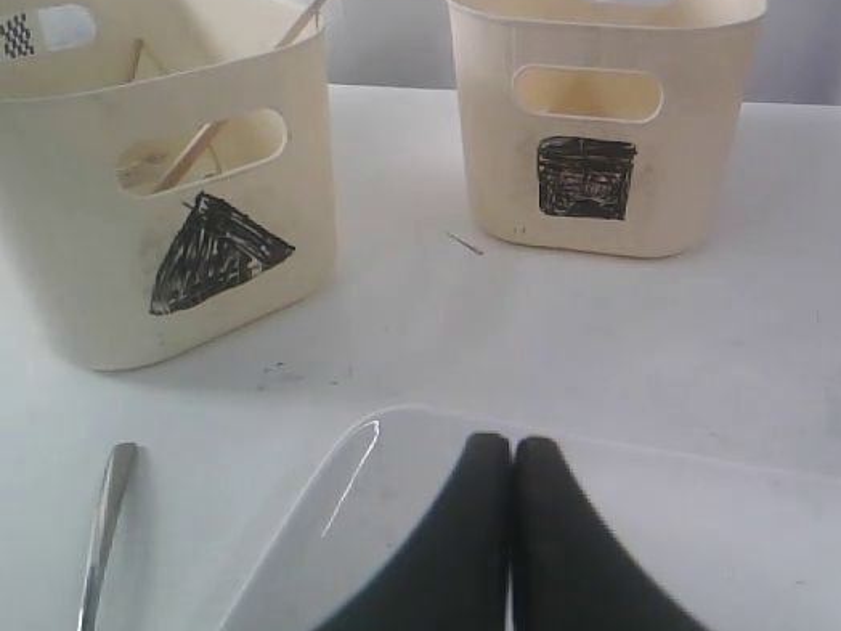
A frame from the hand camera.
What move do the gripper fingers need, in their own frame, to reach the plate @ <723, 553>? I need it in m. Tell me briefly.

0.087 metres right, 0.140 metres down and 0.157 metres forward, gripper frame.

